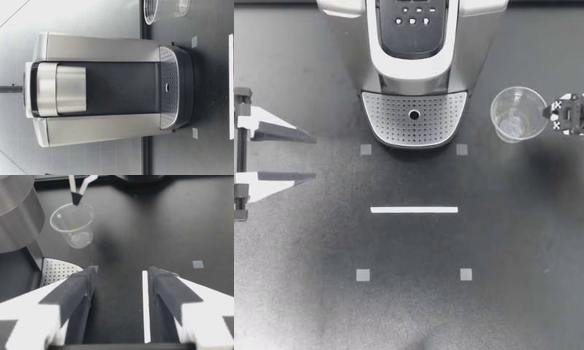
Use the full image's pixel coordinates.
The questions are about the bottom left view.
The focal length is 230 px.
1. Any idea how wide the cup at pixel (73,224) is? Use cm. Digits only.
8.1
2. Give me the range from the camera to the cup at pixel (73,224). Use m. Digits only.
0.539
